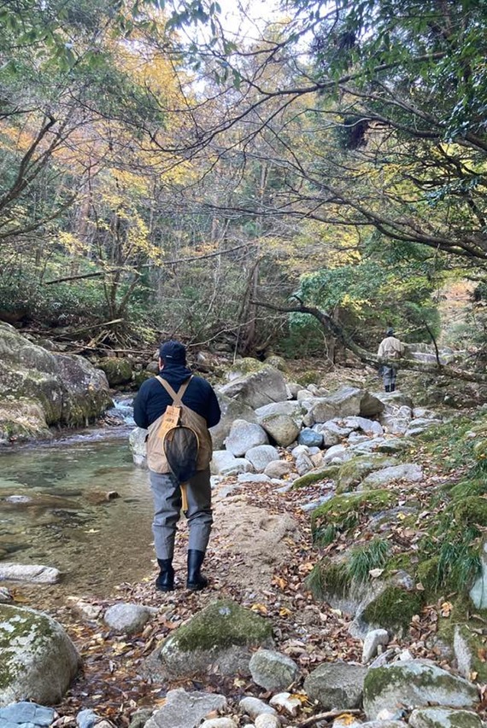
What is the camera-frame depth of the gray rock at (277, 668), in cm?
255.9
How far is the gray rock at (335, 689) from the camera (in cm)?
236.5
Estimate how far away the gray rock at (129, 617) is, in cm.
336.1
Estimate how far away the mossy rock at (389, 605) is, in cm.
290.2
